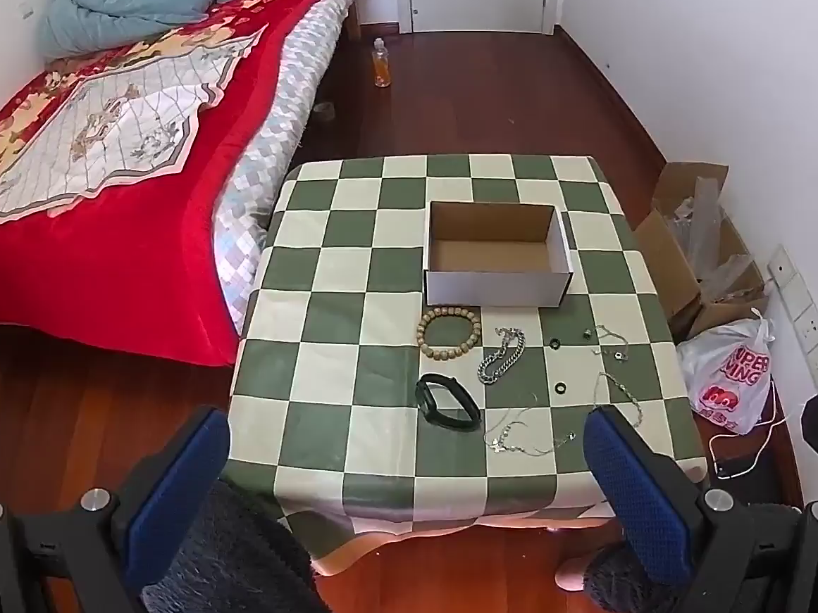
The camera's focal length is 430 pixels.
Prompt: need width of the strap at (426, 402)
Response: 7.4 cm

Prompt: What's the depth to the strap at (426, 402)?
Response: 46.8 cm

Prompt: How far apart are the red blanket at (120, 272) and the box at (489, 253) in real space, point to point?
Response: 62.5 cm

Prompt: Tell me the distance from the camera to the red blanket at (120, 272).
Response: 64.8 cm

Prompt: Depth estimate for the box at (489, 253), please.
Response: 60.3 cm

